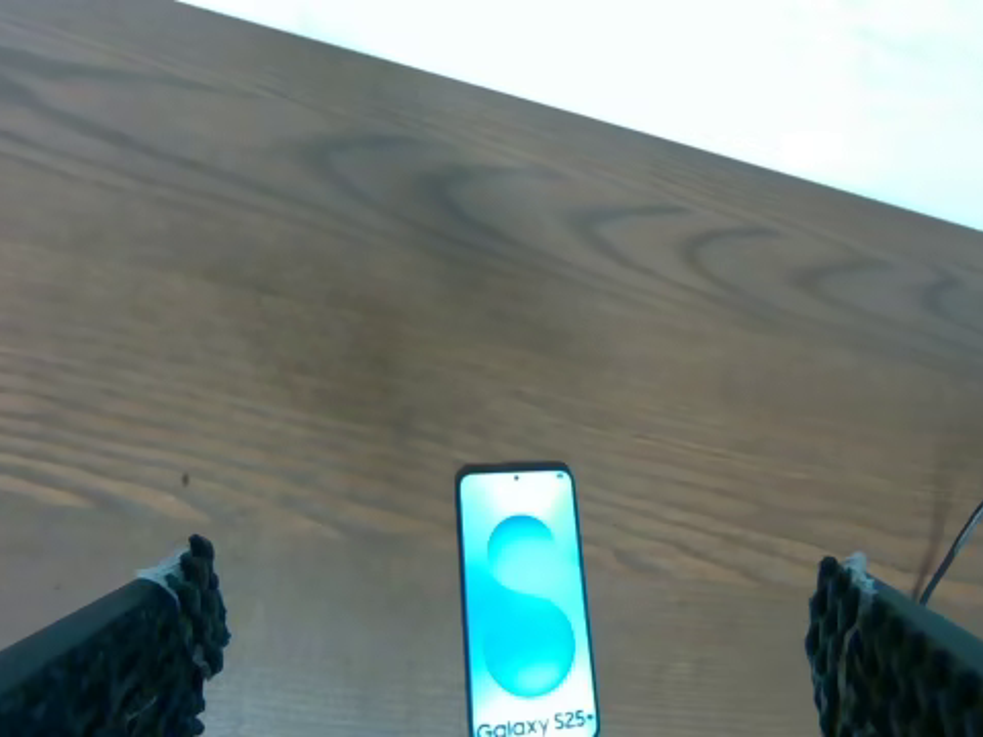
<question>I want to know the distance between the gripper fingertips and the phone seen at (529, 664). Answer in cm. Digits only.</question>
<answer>31.5</answer>
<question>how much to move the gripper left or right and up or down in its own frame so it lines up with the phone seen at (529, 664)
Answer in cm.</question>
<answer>right by 0.3, down by 24.7</answer>
